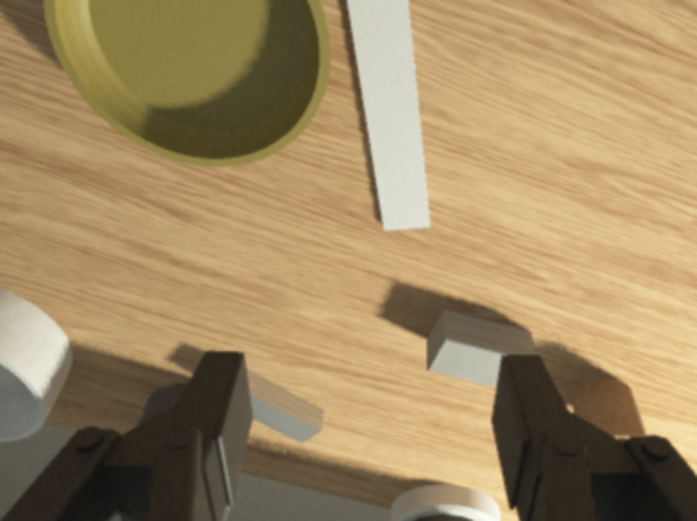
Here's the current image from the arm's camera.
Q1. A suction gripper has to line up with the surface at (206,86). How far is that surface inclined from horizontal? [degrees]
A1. 0

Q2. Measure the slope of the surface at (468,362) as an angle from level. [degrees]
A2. 0

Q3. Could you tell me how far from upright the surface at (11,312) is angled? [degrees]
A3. 3

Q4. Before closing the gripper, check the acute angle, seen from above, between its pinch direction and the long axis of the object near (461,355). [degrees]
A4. 16

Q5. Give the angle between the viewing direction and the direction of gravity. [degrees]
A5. 42

